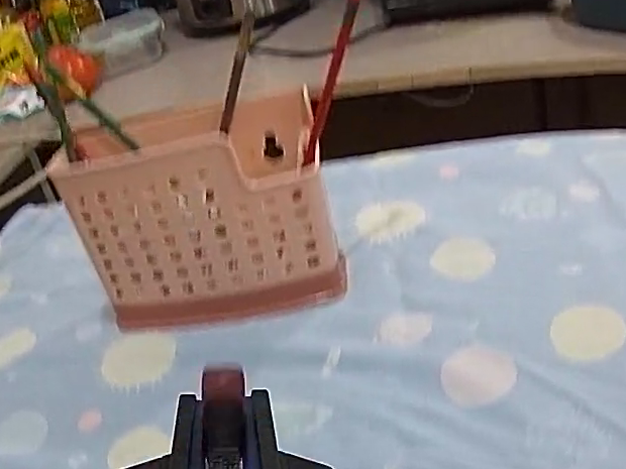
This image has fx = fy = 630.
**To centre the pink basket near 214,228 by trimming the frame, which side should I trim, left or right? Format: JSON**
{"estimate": "right"}

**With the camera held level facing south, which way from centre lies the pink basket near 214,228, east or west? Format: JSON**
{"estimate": "east"}

